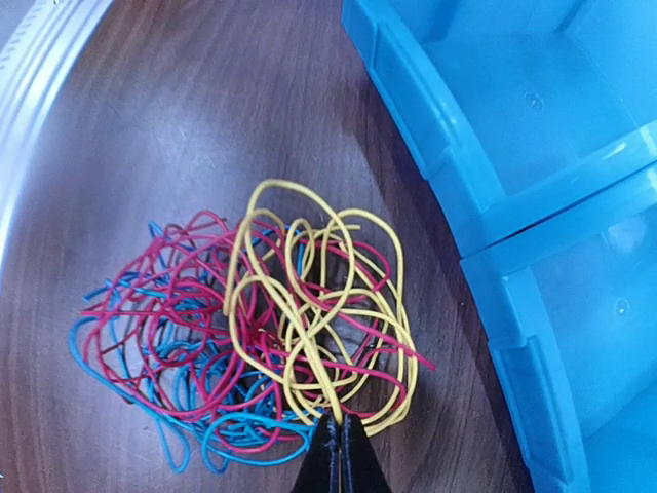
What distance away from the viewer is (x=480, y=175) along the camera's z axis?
0.402 feet

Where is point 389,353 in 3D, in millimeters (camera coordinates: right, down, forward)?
(27, 53, 162)

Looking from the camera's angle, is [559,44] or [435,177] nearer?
[435,177]

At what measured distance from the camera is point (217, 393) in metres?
0.123

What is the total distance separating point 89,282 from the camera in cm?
16.3

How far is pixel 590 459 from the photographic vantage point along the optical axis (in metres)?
0.132

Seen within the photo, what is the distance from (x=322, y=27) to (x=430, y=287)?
0.184 m

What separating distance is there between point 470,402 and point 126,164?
9.28 inches

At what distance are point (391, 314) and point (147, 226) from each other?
135 millimetres

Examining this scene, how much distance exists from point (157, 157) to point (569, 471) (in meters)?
0.264

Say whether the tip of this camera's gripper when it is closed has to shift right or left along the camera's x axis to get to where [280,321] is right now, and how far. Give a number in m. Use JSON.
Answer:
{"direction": "left", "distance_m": 0.025}

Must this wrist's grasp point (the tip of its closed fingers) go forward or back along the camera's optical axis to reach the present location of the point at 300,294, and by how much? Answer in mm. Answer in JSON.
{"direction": "forward", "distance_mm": 44}

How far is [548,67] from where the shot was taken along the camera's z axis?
207mm

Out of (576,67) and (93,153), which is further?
(576,67)

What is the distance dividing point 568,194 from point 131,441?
0.228 meters

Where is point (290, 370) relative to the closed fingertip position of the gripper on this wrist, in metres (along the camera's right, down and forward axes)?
(-0.017, -0.010, 0.025)

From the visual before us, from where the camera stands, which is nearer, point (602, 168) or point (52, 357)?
point (602, 168)

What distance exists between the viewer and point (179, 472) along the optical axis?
0.144 m

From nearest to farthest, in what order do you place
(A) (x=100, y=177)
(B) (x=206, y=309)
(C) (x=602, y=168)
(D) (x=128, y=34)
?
1. (C) (x=602, y=168)
2. (B) (x=206, y=309)
3. (A) (x=100, y=177)
4. (D) (x=128, y=34)

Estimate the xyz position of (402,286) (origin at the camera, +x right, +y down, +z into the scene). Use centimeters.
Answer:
(3.5, 2.1, 17.3)

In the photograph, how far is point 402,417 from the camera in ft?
0.501

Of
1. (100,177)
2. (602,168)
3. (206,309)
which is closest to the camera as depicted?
(602,168)

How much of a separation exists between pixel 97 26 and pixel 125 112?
118mm

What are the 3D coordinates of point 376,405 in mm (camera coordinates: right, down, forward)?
(21, 80, 159)

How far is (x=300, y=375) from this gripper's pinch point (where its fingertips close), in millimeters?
51

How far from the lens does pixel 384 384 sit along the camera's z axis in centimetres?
16.1

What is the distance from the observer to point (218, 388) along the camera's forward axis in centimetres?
12.4
